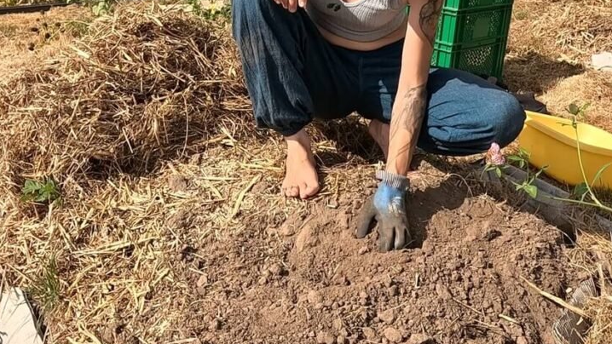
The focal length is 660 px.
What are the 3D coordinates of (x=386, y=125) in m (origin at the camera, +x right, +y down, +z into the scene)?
(0.25, -0.14, 2.00)

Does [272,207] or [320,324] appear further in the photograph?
[272,207]

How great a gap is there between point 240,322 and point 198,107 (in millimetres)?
864

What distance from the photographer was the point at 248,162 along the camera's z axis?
202cm

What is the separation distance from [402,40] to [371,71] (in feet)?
0.43

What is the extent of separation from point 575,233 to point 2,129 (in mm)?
1821

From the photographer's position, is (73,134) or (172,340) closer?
(172,340)

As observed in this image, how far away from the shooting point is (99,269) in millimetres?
1767

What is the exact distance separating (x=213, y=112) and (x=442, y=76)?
2.52 ft

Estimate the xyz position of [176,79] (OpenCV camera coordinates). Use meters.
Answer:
(-0.43, -0.31, 2.23)

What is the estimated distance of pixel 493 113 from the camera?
1.73 meters

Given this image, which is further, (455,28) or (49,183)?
(455,28)

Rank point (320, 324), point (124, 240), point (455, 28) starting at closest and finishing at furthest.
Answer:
point (320, 324) < point (124, 240) < point (455, 28)

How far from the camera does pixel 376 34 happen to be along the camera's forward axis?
1840 mm

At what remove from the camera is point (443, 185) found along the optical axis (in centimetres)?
191

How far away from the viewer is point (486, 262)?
1692 mm

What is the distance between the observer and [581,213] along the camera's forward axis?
6.74 feet

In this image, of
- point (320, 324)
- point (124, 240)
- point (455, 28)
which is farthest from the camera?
point (455, 28)

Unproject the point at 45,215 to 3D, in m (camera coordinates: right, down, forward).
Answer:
(-0.75, 0.12, 1.96)

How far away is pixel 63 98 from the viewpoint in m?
2.12

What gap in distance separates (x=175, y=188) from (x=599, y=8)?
4.94 metres

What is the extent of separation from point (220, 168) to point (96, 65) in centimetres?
57

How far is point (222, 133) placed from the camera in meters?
2.15
